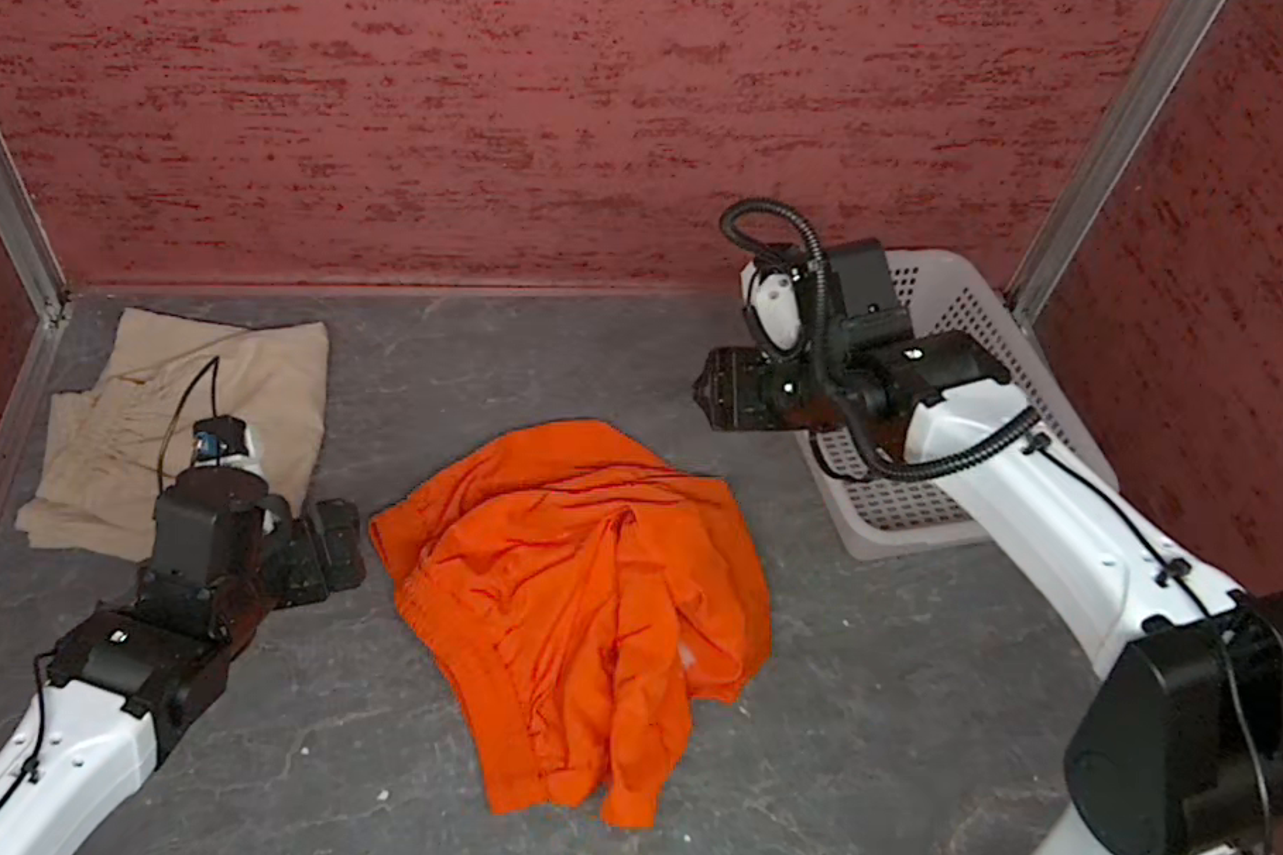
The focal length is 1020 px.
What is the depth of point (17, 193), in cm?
115.7
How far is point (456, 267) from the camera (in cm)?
126.1
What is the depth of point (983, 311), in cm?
110.5
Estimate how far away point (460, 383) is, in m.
1.158
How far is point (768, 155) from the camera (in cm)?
112.2
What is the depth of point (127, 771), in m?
0.542
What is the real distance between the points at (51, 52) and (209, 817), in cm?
74.4
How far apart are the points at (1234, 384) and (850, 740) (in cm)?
47.8
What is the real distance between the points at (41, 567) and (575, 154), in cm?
69.2
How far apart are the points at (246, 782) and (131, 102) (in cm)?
68.7
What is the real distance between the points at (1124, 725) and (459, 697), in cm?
53.6
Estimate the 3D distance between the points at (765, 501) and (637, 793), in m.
0.356
